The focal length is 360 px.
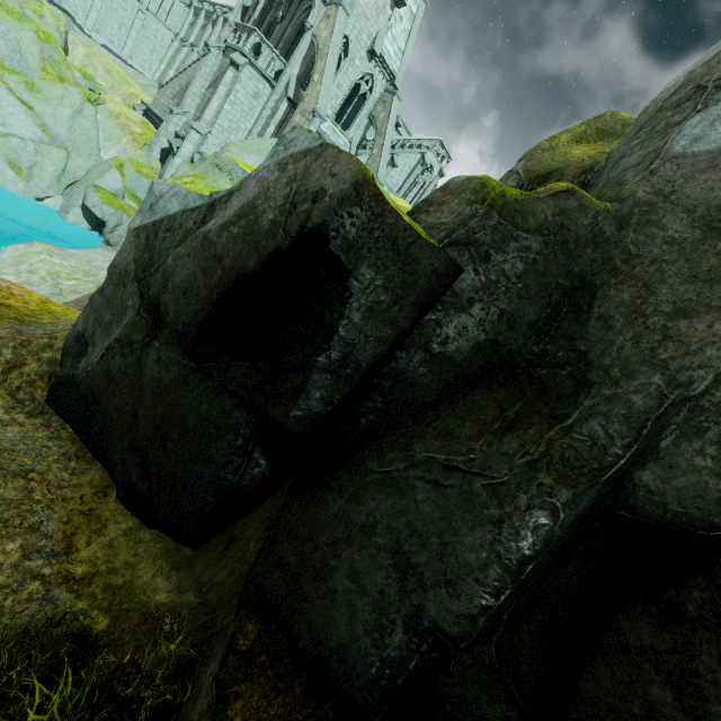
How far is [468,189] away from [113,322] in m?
4.49

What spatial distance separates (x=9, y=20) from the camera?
26344 mm

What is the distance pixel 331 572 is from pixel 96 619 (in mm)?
2549

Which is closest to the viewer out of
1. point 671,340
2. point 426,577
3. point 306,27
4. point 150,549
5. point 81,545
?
point 671,340

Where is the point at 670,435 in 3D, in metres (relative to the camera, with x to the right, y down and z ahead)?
(2.12, 0.51, 2.47)

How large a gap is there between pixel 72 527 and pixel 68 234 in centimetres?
2293

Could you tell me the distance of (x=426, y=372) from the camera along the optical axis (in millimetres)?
3303

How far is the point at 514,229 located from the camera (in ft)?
9.60

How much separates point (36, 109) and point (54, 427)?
23.9 metres

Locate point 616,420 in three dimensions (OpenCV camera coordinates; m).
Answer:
(1.80, 0.42, 2.54)

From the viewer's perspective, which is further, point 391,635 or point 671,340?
point 391,635

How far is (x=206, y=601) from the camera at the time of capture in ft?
13.5

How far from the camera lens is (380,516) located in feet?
10.5

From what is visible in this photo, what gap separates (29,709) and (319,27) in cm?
3057

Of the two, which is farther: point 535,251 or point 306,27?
point 306,27

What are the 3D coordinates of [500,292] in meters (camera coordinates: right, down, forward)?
(1.19, -0.58, 3.07)

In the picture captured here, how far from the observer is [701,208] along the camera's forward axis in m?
2.64

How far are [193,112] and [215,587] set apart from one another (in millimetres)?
29389

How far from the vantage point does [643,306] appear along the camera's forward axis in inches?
104

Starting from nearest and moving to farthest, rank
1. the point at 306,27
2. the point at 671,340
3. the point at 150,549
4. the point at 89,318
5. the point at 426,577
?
the point at 671,340
the point at 426,577
the point at 150,549
the point at 89,318
the point at 306,27

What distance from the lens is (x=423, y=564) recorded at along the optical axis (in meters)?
2.93

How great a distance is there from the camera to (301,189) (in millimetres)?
2885
